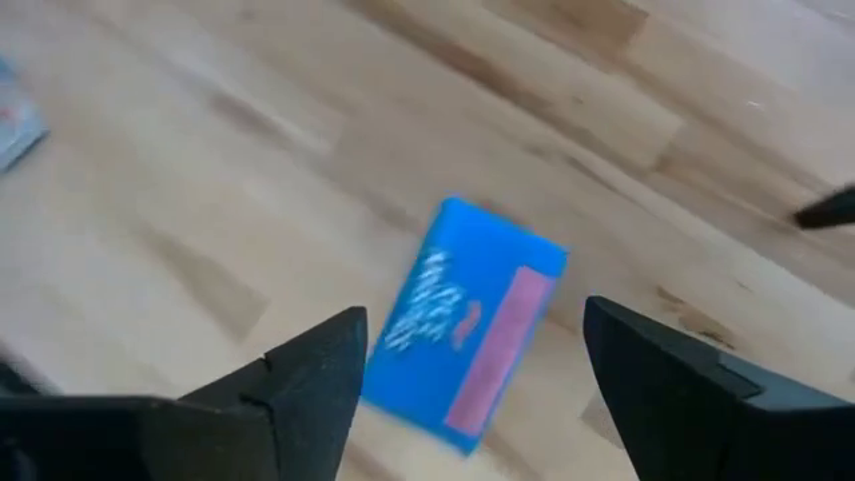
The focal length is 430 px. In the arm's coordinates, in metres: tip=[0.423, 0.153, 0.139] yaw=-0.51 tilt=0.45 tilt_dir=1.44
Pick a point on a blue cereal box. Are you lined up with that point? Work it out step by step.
Blue cereal box: at (478, 286)
Going straight down, the gripper lands at: (485, 306)
Gap right in the image ≈ -0.001 m
Gap up in the image ≈ 0.006 m
Image right, in the arm's axes = (cos(yaw), sin(yaw)) = (cos(-0.51), sin(-0.51)) = (0.873, -0.488)
Image up, in the arm's axes = (-sin(yaw), cos(yaw)) = (0.488, 0.873)
Move = gap right × image right + gap up × image up = -0.001 × (0.873, -0.488) + 0.006 × (0.488, 0.873) = (0.002, 0.006) m
Goal = tip + move = (0.423, 0.153) + (0.002, 0.006) = (0.425, 0.159) m
Length of the move = √(0.002² + 0.006²) = 0.006 m
Lined up (within 0.02 m)? 0.006 < 0.02, so yes
